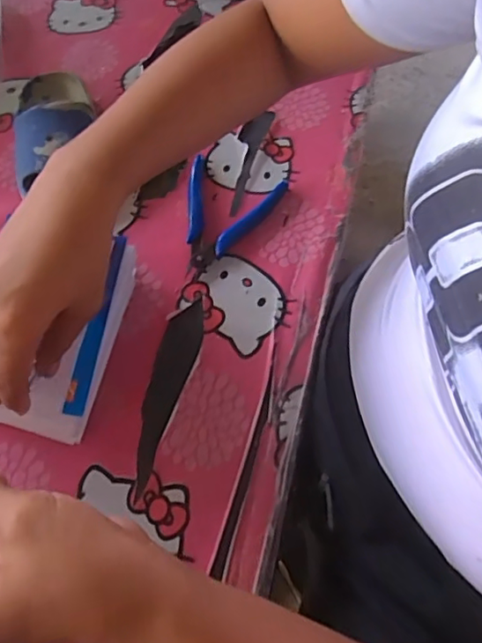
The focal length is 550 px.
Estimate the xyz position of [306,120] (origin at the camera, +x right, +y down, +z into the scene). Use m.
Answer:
(0.063, -0.205, 0.518)

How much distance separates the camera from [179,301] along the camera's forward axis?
44.5cm

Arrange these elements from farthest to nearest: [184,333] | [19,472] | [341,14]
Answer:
1. [184,333]
2. [19,472]
3. [341,14]

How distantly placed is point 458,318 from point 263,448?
21.1cm

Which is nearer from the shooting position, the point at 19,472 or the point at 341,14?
the point at 341,14

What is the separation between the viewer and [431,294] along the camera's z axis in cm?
25.3

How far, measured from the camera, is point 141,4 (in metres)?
0.576

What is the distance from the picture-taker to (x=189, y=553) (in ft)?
1.268

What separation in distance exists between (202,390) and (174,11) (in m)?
0.437

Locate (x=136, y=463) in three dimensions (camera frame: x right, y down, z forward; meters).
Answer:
(-0.076, 0.091, 0.403)

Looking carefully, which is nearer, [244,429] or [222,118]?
[222,118]

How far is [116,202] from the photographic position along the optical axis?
287 mm

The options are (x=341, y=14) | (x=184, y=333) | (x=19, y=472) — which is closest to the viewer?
(x=341, y=14)

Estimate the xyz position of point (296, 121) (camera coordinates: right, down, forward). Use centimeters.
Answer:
(5.3, -20.2, 51.6)

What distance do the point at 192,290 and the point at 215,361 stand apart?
0.062 meters

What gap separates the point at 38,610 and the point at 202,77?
0.278m

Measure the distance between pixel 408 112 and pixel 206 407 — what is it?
421 mm

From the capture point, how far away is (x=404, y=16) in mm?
268

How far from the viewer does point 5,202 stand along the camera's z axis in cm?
47.4

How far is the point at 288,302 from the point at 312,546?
0.175 meters

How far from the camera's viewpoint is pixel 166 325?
1.436 ft

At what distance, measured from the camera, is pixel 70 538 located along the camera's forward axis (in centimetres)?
24.0
